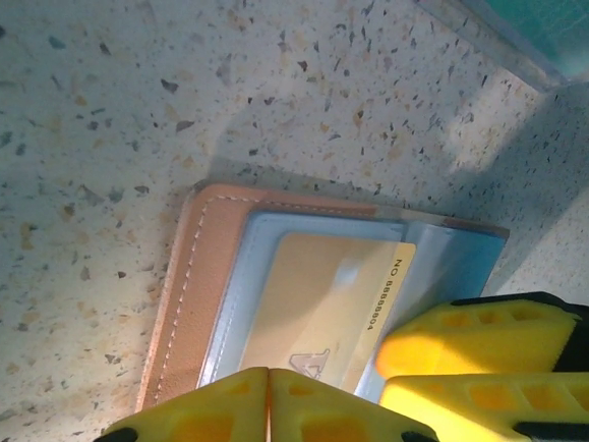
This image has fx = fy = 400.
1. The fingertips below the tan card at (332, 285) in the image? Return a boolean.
true
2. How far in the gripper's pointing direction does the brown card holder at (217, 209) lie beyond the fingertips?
0.8cm
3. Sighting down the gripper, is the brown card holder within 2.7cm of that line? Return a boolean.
false
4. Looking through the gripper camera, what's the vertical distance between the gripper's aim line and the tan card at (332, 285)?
up by 1.3cm
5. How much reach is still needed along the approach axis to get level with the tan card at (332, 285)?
2.4cm
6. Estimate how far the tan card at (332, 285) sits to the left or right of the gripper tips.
right by 1.7cm
